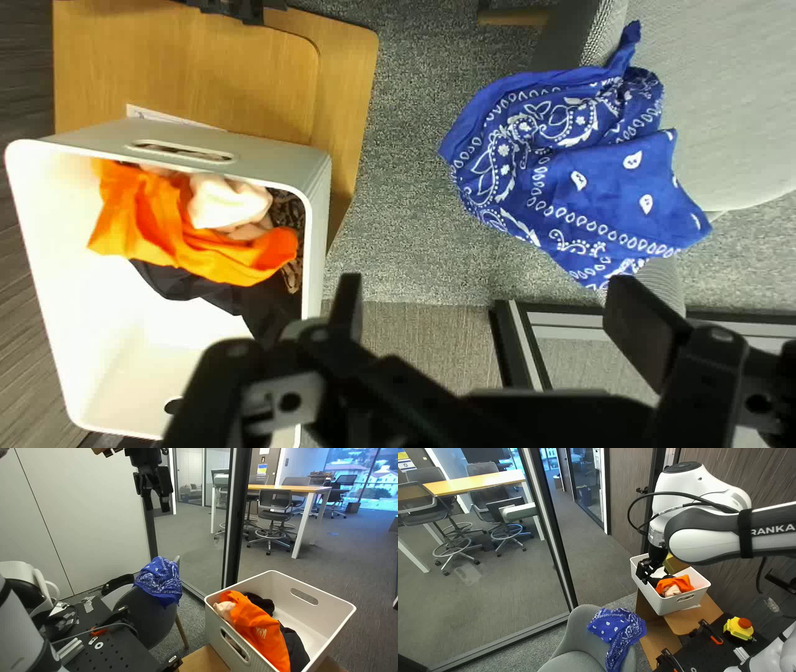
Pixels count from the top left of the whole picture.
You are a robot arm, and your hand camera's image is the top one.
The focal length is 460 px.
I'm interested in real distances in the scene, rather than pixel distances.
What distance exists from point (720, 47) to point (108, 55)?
0.822 meters

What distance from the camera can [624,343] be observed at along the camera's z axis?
0.148 m

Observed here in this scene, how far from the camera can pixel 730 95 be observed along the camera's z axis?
2.261 ft

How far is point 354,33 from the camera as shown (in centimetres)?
113.1

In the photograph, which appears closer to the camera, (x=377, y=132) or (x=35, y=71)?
(x=35, y=71)

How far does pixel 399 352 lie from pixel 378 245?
40.4cm

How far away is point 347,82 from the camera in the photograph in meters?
1.180

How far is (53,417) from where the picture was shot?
2.688ft

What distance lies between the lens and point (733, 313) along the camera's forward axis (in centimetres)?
138.7

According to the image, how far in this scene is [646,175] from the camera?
393 mm

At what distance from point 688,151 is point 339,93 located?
806 millimetres

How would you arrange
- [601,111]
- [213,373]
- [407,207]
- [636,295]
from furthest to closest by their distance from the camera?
[407,207] > [601,111] > [636,295] > [213,373]

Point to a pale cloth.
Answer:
(223,202)

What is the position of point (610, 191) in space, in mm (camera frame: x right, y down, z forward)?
(180, -30, 393)

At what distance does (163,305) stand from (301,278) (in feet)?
1.024

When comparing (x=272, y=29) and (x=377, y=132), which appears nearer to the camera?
(x=272, y=29)

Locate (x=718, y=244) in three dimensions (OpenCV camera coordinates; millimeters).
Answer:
(909, 51, 1303)

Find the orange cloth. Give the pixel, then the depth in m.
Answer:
(180, 230), 0.405 m

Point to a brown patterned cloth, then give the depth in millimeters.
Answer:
[290,209], 493 millimeters

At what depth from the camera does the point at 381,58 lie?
3.817ft

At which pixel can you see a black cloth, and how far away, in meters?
(192, 286), 0.608 meters
